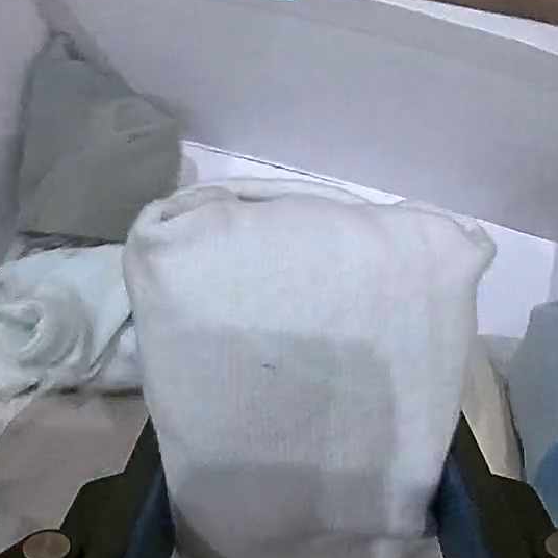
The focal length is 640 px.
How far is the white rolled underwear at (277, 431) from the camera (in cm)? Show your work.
Physical size ≈ 4.9 cm
Edges: (149, 416), (446, 451)
Apparent size = sqrt((446 - 149)^2 + (451 - 416)^2) = 299 px
Depth = focal length * physical size / apparent size = 640 * 4.9 / 299 = 10.5 cm
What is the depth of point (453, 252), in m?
0.097
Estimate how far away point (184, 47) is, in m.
0.254
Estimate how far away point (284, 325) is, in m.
0.096
